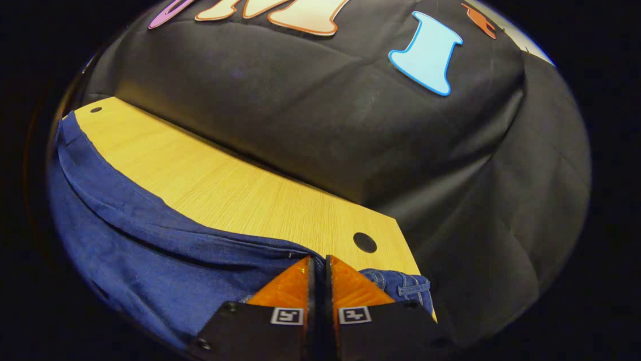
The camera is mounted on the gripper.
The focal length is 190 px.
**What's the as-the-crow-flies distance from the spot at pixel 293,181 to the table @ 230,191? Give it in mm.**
159 mm

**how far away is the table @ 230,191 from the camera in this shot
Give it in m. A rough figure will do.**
0.28 m

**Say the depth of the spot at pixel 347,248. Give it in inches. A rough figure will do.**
11 in

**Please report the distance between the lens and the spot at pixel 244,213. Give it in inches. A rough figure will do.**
10 in

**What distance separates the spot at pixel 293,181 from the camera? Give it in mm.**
409 mm

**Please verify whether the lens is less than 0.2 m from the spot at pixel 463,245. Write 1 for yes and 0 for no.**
0

